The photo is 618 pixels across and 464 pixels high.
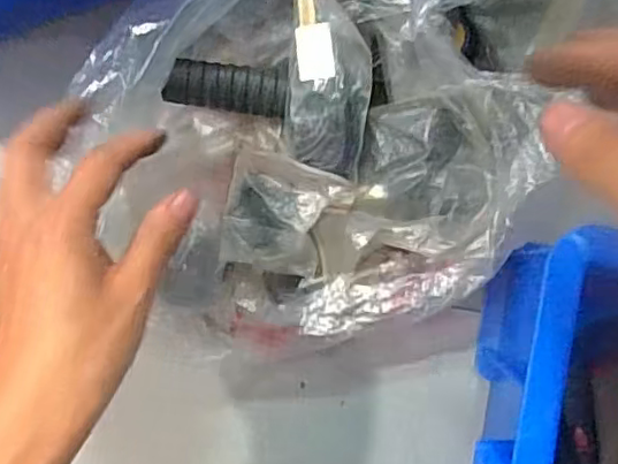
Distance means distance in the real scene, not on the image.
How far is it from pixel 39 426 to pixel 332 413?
0.668 ft

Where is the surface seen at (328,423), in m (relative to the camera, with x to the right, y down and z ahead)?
(0.011, 0.111, 0.423)

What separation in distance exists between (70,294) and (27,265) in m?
0.02

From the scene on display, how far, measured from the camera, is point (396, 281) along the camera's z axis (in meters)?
0.36

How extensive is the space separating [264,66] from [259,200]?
0.07 m

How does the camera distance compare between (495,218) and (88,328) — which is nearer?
(88,328)

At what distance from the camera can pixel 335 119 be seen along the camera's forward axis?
36.7 cm

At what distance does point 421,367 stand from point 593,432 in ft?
0.33

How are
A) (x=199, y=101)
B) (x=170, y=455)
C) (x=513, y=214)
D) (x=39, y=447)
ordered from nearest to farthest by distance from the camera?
1. (x=39, y=447)
2. (x=513, y=214)
3. (x=199, y=101)
4. (x=170, y=455)

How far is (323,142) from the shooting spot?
1.217 feet

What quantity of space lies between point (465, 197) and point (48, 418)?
21.5 centimetres

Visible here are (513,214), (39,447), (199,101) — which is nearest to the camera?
(39,447)

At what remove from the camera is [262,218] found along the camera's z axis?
0.38m

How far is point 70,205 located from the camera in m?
0.27

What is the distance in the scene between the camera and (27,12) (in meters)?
0.41

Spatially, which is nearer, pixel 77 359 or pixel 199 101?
pixel 77 359

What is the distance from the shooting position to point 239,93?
1.251ft

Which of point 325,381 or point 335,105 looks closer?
point 335,105

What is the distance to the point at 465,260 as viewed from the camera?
353 mm

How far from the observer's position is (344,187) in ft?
1.20

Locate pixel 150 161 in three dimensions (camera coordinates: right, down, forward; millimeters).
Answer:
(-88, -39, 387)

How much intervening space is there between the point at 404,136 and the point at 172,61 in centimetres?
12.8

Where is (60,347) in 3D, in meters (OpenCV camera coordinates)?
(-0.091, 0.042, 0.259)
